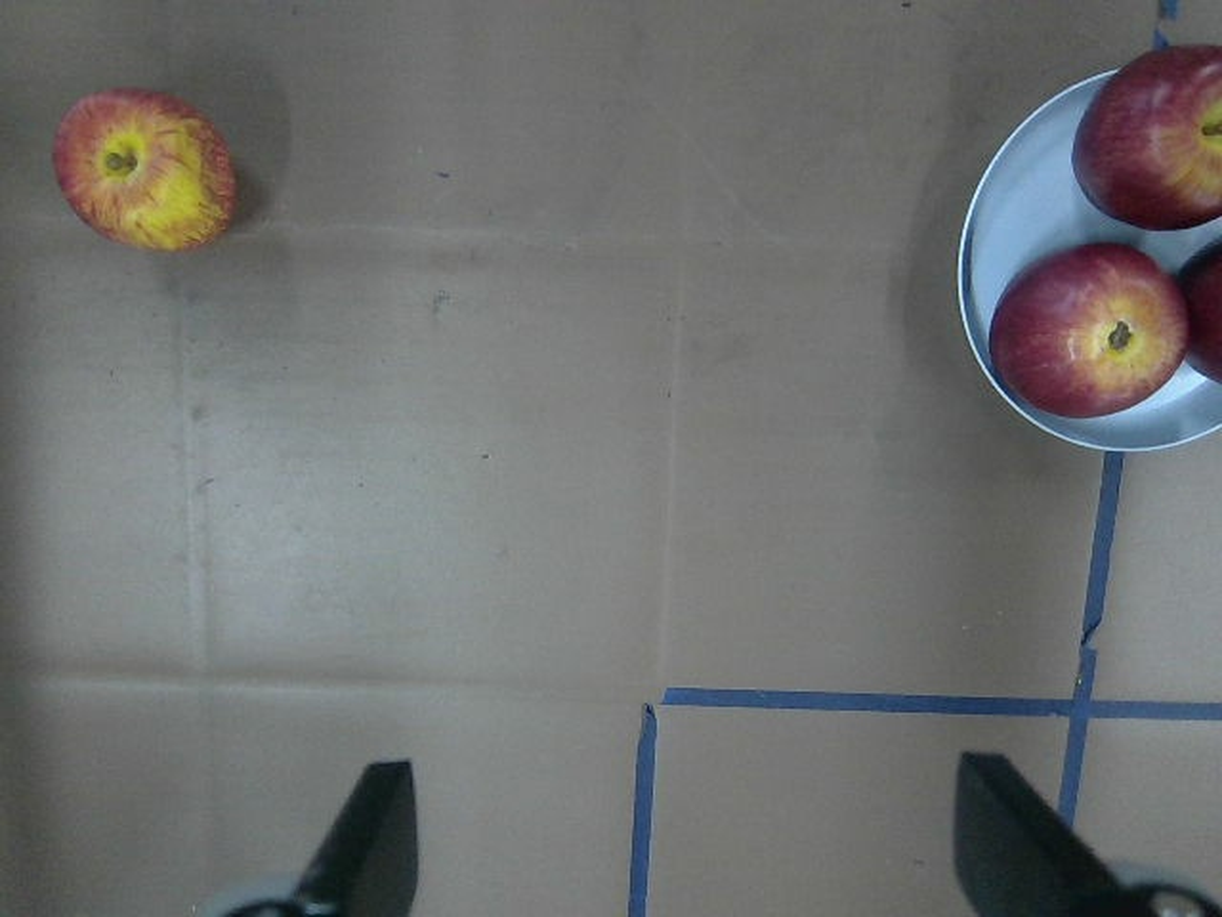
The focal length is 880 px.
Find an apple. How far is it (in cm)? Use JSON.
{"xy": [142, 161], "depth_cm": 37.8}
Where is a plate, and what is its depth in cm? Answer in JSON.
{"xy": [1028, 211], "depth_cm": 43.9}
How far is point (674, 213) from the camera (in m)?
0.44
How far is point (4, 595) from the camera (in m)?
0.47
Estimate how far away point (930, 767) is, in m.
0.49
